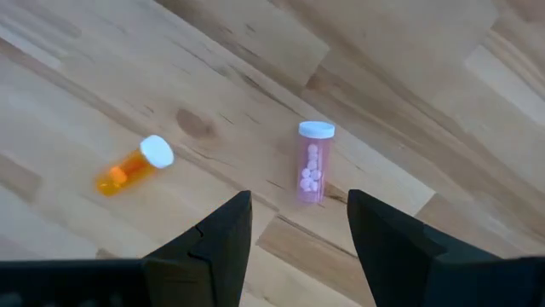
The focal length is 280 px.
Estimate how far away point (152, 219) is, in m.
0.25
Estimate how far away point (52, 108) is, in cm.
22.0
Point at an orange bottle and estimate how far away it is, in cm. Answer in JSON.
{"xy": [132, 166], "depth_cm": 22.8}
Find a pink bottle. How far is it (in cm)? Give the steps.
Pixel: (312, 162)
Edges: (315, 203), (316, 121)
Size in pixels = sqrt((316 - 315)**2 + (203 - 121)**2) = 82 px
Physical size ~ 7.0 cm
Distance = focal length * physical size / size in pixels = 280 * 7.0 / 82 = 23.9 cm
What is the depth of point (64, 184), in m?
0.24
